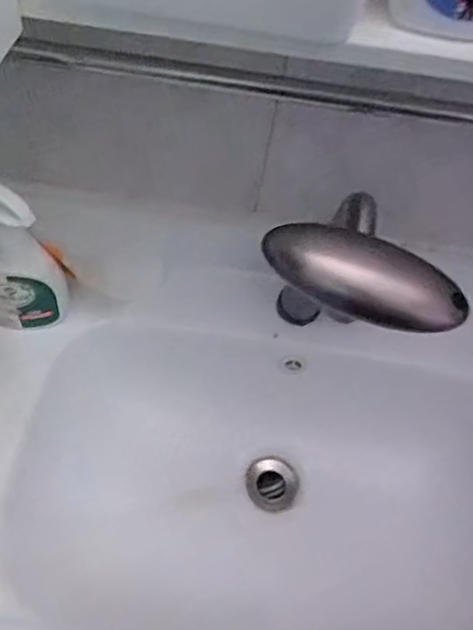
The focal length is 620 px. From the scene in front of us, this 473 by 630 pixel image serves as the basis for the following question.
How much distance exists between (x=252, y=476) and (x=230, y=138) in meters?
0.392

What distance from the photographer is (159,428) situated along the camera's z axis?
736 millimetres

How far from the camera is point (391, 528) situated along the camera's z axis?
0.707 meters

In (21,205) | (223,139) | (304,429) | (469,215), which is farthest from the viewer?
(304,429)

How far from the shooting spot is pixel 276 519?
2.419 feet

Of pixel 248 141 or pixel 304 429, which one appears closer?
pixel 248 141

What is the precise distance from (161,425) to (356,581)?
27.6 centimetres

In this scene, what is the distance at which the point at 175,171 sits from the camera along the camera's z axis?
629 mm

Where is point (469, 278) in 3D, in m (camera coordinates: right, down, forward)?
(0.263, -0.042, 0.714)

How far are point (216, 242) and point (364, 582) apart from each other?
0.409 metres

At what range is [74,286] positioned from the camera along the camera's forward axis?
0.667 metres

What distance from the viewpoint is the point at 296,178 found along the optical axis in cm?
63.0

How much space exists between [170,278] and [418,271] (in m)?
0.360

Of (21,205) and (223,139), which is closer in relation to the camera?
(21,205)

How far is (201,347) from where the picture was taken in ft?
2.413

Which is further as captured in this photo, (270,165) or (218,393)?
(218,393)

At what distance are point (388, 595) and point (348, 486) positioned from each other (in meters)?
0.117

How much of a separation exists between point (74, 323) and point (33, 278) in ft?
0.318

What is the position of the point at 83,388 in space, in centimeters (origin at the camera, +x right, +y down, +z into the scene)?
(-17.3, 8.3, 69.4)

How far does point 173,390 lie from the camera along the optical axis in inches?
29.01

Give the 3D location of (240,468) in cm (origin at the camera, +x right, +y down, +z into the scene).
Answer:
(0.5, 18.2, 74.4)

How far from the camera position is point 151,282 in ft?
2.292

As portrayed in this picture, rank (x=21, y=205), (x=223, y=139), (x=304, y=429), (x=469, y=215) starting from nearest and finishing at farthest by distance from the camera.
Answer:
(x=21, y=205) < (x=223, y=139) < (x=469, y=215) < (x=304, y=429)
